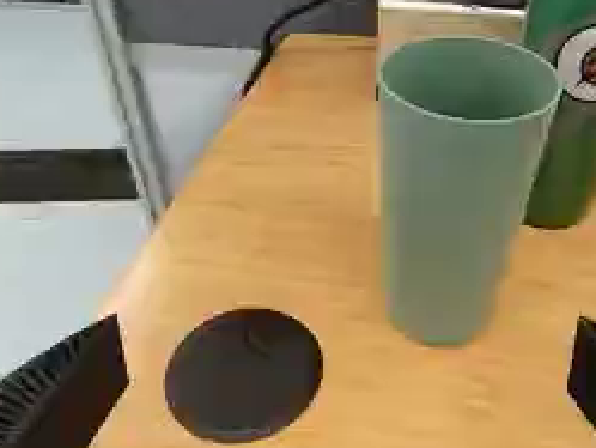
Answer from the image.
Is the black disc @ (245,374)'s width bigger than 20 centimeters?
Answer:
No
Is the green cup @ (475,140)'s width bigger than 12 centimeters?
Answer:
No
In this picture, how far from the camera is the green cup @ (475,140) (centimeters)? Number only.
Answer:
24.7
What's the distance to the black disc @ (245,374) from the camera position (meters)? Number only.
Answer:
0.337
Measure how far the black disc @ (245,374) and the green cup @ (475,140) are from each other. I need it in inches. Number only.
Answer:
7.7
